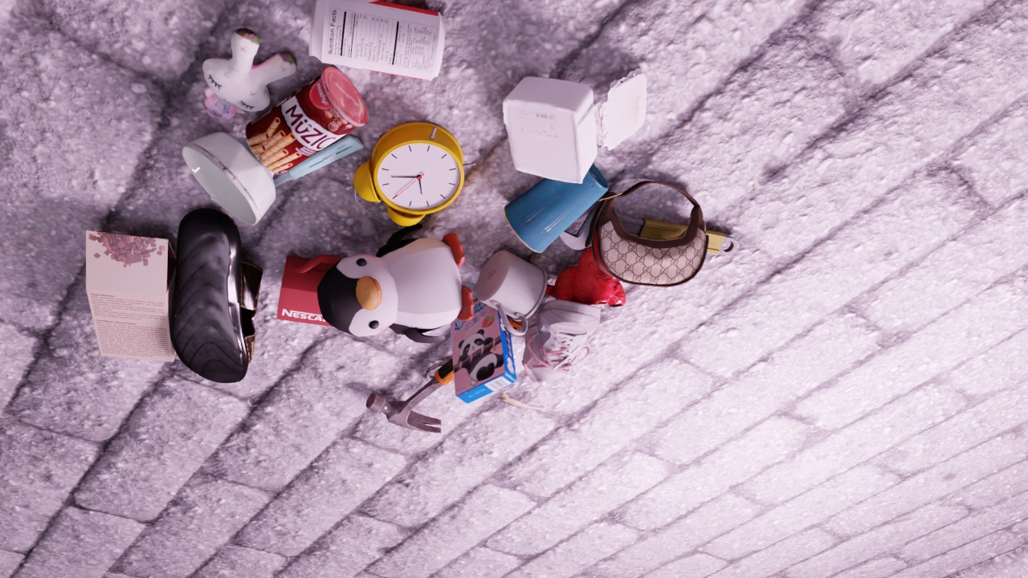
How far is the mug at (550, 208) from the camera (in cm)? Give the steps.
Edge pixels: (517, 237), (594, 166)
Physical span parallel to the image plane: about 13.5 cm
Apparent span = sqrt((594 - 517)^2 + (237 - 166)^2) = 105 px
Focal length: about 740 px
Distance from the camera = focal length * physical span / apparent span = 740 * 13.5 / 105 = 95.1 cm
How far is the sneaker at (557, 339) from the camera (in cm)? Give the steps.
Edge pixels: (555, 298), (555, 379)
Physical span parallel to the image plane: about 11.8 cm
Apparent span = 379 - 298 = 81 px
Distance from the camera = focal length * physical span / apparent span = 740 * 11.8 / 81 = 107.8 cm
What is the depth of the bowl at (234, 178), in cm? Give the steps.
Edge pixels: (185, 144), (262, 217)
Physical span parallel to the image plane: about 12.4 cm
Apparent span = sqrt((262 - 185)^2 + (217 - 144)^2) = 106 px
Distance from the camera = focal length * physical span / apparent span = 740 * 12.4 / 106 = 86.6 cm
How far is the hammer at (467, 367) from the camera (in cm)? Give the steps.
Edge pixels: (370, 410), (503, 319)
Physical span parallel to the image plane: about 26.1 cm
Apparent span = sqrt((503 - 370)^2 + (410 - 319)^2) = 161 px
Distance from the camera = focal length * physical span / apparent span = 740 * 26.1 / 161 = 120.0 cm
